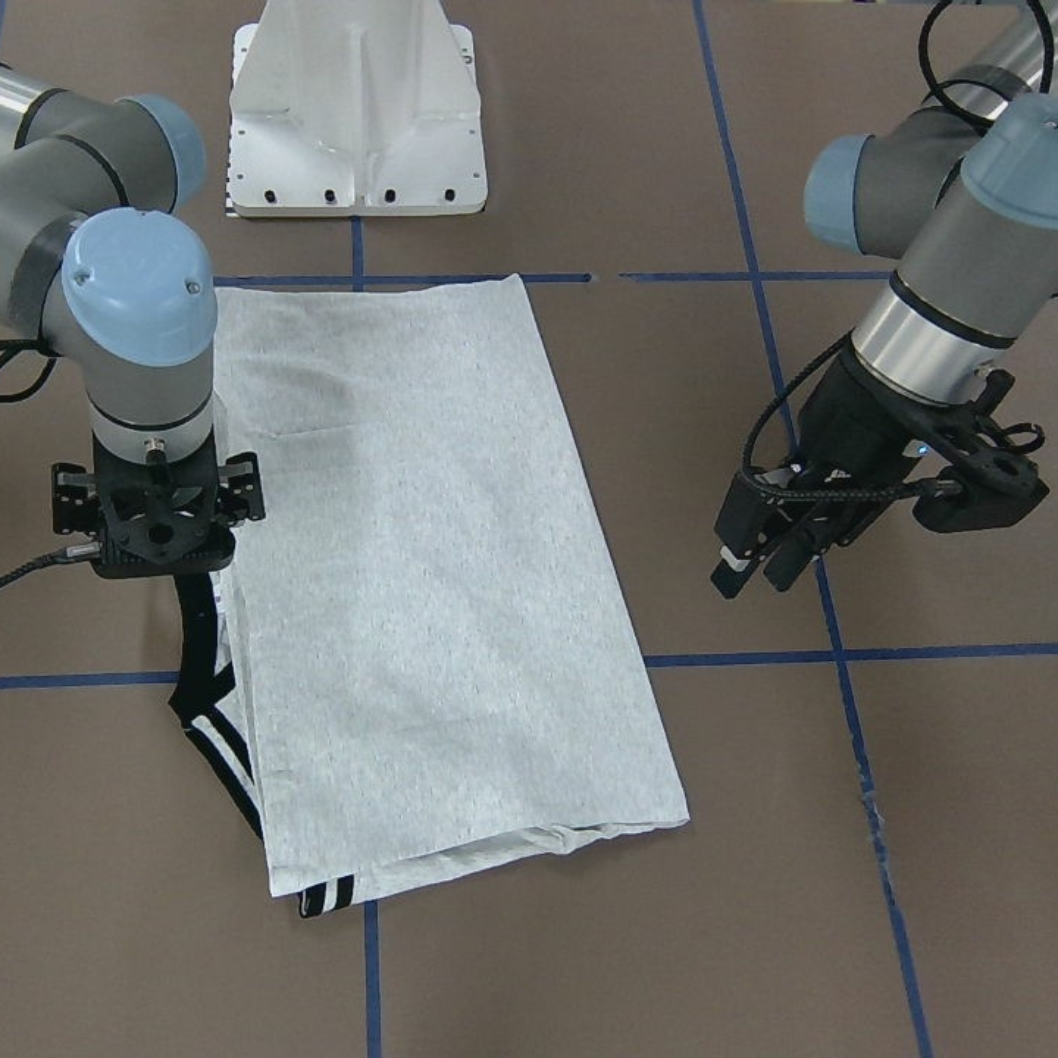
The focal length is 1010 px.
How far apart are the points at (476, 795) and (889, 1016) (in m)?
0.336
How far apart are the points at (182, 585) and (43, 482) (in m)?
0.164
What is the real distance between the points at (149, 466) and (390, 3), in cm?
53.2
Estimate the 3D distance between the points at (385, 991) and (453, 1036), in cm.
5.7
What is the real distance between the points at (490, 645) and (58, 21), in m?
0.861
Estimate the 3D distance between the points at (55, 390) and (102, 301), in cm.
46.1
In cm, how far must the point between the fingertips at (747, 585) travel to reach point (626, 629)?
16.0
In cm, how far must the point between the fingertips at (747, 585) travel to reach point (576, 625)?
18.0
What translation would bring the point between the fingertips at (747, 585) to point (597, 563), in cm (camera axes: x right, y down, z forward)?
-7.8, -1.1, 16.3
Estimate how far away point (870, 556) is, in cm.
89.5
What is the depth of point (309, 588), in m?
0.857
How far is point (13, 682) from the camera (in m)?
0.816
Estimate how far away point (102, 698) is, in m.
0.814
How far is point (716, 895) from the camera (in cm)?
77.6
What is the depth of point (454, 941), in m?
0.749
